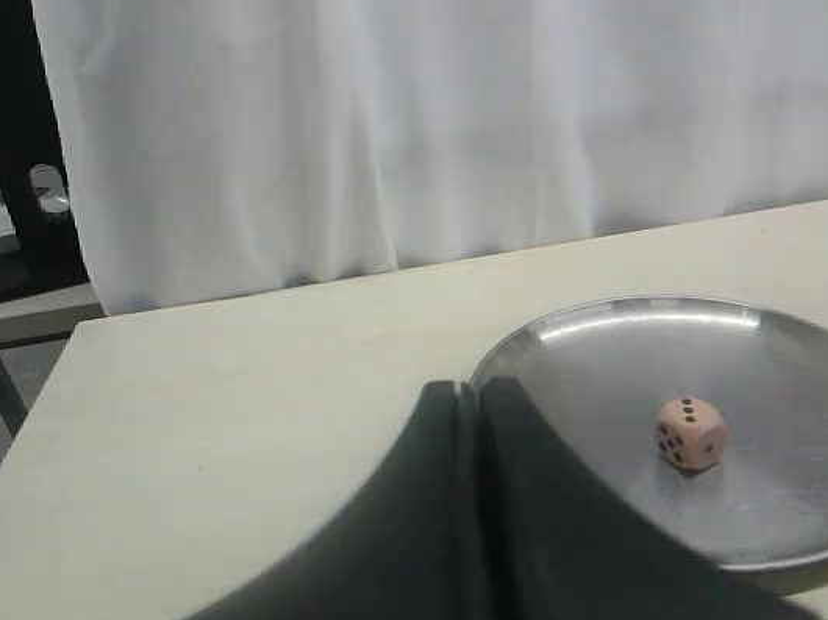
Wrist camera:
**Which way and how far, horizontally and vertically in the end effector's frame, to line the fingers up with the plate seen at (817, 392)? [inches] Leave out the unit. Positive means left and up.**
-8.1, -6.3

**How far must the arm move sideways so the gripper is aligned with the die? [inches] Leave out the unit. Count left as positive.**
-4.5

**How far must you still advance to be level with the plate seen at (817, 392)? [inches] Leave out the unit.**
12.0

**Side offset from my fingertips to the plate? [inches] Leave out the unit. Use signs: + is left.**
-8.1

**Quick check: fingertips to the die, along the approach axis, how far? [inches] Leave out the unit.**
9.6

